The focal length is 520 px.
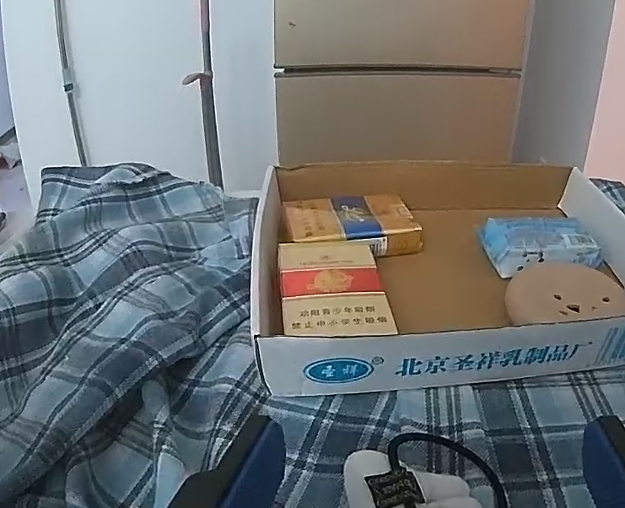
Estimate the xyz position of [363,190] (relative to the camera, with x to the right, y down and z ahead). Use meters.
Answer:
(0.037, -0.046, 0.375)

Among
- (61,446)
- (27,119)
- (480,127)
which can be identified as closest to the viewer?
(61,446)

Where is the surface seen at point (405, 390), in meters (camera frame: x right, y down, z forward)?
(0.044, 0.066, 0.241)

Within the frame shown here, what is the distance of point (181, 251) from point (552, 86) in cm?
132.6

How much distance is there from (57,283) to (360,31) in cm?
84.1

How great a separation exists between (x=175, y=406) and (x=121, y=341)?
0.139ft

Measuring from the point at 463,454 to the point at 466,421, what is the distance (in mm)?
24

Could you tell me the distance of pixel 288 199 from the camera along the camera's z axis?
37.5 cm

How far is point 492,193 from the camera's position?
0.380 meters

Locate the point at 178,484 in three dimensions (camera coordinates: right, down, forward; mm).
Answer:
(-54, 84, 178)

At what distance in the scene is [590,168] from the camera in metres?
1.191

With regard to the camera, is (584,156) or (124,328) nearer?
(124,328)

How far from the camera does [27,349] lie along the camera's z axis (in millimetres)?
246

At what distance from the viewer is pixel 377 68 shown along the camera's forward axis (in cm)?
99.4

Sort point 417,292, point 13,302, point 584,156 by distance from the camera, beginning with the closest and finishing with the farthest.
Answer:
1. point 13,302
2. point 417,292
3. point 584,156

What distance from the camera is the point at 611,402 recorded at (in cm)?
22.2

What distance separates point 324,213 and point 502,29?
2.714 ft

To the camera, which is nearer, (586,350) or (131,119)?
(586,350)

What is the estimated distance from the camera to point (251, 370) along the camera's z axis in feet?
0.836

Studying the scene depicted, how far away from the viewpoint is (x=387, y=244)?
0.330 meters

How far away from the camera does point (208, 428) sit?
22.5cm

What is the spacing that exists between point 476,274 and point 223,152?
1.374 m

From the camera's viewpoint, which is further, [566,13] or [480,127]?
[566,13]
